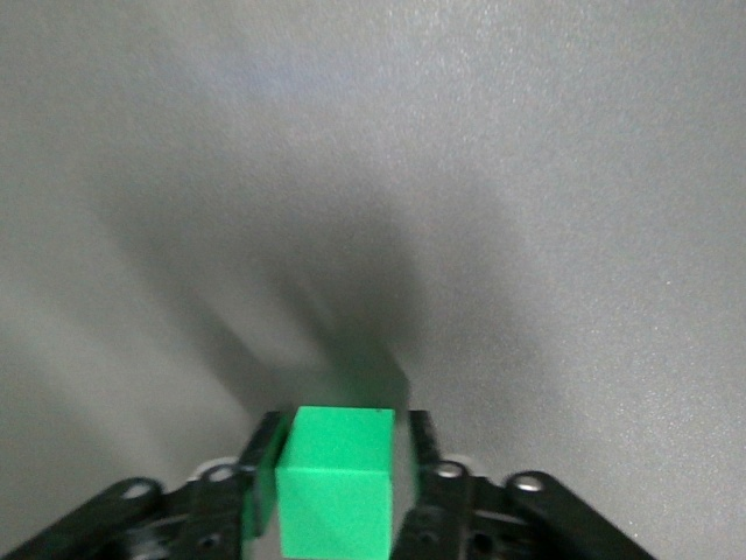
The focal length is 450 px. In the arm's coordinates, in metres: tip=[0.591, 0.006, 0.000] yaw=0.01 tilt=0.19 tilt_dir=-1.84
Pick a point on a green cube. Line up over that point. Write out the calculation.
Green cube: pixel (332, 471)
Spot straight below the gripper: (348, 455)
Offset right in the picture ≈ 0.000 m
Offset up in the picture ≈ 0.018 m (as if seen from straight overhead; perspective puts the point's pixel below the landing spot)
Picture right, in the arm's axes = (cos(yaw), sin(yaw)) = (cos(0.01), sin(0.01)) = (1.000, 0.010)
Picture up, in the arm's axes = (-sin(yaw), cos(yaw)) = (-0.010, 1.000)
Move = offset right × picture right + offset up × picture up = 0.000 × (1.000, 0.010) + 0.018 × (-0.010, 1.000) = (0.000, 0.018) m
Target = tip + move = (0.591, 0.006) + (0.000, 0.018) = (0.591, 0.024) m
Distance to move = √(0.000² + 0.018²) = 0.018 m
Lined up before moving (within 0.02 m)? 0.018 < 0.02, so yes
